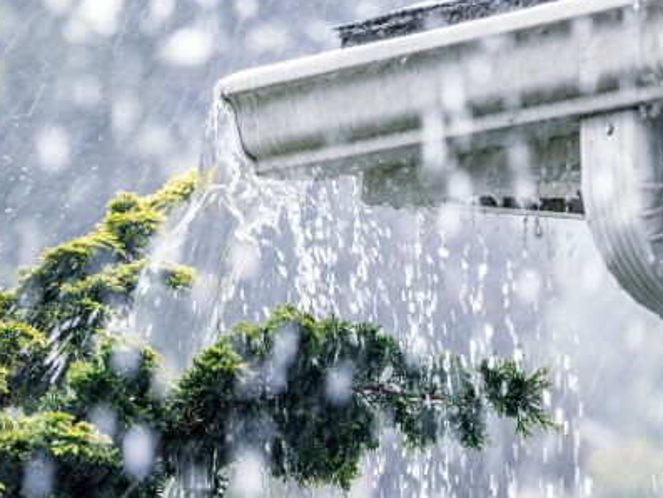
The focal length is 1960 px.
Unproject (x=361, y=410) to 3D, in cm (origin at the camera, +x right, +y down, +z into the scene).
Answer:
(10, 54, 656)

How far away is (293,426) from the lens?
643cm

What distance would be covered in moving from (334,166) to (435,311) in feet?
45.4

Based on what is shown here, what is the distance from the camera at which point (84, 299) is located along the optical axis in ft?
23.7

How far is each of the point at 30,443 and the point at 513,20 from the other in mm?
2992

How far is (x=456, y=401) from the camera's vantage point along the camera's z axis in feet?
21.7

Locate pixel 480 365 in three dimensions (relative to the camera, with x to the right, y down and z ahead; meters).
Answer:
(0.48, 0.38, 6.40)

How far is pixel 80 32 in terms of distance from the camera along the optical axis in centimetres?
1898

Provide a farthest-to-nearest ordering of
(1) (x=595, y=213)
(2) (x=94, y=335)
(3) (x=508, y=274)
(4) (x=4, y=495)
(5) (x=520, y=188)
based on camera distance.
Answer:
(3) (x=508, y=274) > (2) (x=94, y=335) > (4) (x=4, y=495) > (5) (x=520, y=188) > (1) (x=595, y=213)

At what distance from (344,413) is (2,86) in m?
12.1

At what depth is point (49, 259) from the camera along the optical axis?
7.50 meters

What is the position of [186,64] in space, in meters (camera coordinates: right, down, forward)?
(-1.41, -1.79, 18.98)

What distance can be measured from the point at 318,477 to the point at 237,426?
0.45 metres

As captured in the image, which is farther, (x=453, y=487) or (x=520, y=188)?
(x=453, y=487)

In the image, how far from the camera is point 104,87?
18.5 meters

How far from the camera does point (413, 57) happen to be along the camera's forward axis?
3.69 m

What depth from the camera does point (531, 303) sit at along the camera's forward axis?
61.4 ft

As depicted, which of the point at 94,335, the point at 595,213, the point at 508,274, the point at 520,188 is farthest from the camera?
the point at 508,274

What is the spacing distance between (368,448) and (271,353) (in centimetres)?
67

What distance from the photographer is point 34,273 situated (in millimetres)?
7552

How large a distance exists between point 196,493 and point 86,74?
41.1ft

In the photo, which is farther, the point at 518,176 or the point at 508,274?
the point at 508,274
